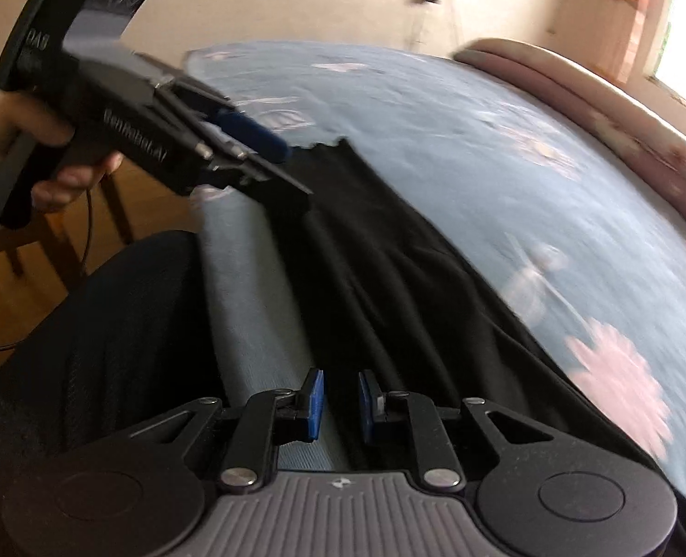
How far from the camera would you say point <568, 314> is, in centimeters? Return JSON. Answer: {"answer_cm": 25.6}
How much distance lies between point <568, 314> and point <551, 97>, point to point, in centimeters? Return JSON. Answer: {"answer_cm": 99.4}
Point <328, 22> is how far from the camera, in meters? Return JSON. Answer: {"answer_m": 1.295}
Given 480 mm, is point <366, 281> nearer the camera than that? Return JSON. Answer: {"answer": true}
